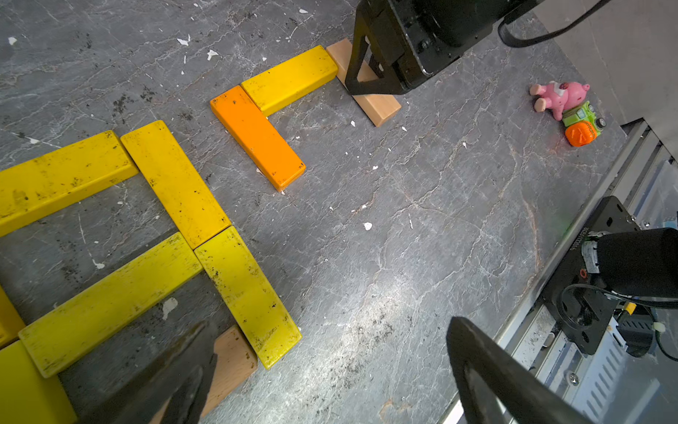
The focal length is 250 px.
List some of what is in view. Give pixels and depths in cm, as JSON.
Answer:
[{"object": "toy pig", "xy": [559, 97], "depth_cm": 32.7}, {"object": "worktop", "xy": [401, 236], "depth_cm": 23.2}, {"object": "yellow blocks", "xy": [174, 183], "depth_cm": 16.9}]

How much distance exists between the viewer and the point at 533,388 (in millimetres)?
65

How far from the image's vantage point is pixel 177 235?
164 millimetres

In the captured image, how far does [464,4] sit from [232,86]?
18.4 cm

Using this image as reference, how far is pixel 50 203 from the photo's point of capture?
0.483 ft

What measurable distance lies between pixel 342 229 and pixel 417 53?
0.438ft

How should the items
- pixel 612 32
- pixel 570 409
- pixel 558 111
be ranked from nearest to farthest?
pixel 570 409
pixel 558 111
pixel 612 32

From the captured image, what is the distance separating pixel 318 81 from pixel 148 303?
21.0cm

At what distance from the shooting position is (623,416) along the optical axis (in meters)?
0.267

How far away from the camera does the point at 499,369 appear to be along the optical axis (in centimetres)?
7.3

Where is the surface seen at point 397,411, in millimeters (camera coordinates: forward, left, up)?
(199, -45, -144)

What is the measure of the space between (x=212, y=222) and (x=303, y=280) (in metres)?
0.079

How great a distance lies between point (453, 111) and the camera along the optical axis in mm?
292

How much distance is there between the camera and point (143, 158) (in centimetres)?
16.7

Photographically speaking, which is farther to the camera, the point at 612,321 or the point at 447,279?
the point at 612,321

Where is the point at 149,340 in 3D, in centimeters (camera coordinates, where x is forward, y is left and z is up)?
(16.0, 12.3, -7.8)

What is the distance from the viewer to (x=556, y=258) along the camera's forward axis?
0.289 metres

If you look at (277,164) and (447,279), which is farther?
(447,279)
